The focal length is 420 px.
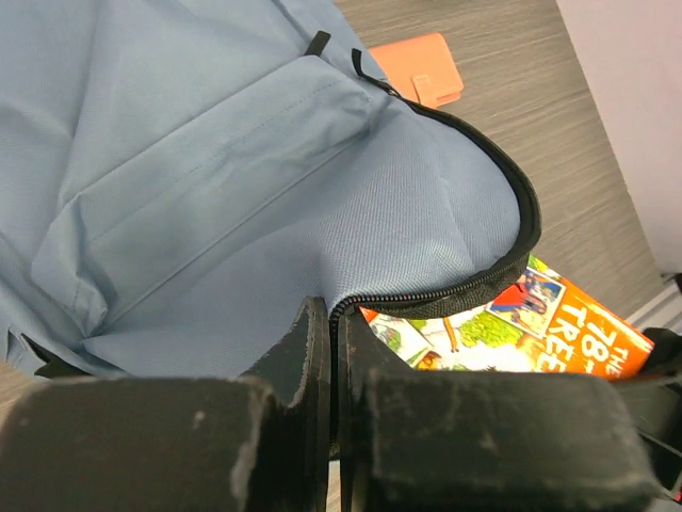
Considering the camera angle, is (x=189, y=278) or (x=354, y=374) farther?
(x=189, y=278)

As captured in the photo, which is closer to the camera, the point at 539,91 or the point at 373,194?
the point at 373,194

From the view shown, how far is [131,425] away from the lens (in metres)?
0.032

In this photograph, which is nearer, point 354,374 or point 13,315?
point 354,374

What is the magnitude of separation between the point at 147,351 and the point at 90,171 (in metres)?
0.105

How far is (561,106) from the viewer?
54.1 centimetres

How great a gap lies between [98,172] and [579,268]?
1.720 ft

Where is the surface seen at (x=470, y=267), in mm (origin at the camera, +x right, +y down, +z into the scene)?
(48, 3, 157)

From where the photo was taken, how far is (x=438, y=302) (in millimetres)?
146

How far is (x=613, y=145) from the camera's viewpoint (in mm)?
579

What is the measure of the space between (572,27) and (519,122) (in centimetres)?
18.8

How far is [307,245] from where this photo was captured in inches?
6.53

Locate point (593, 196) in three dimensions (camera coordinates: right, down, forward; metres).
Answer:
(0.330, -0.081, 0.545)

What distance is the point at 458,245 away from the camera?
0.508 feet

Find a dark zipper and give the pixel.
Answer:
[510,187]

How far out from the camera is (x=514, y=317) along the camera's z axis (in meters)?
0.262

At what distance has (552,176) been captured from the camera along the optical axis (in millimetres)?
520

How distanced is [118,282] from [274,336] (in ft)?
0.428
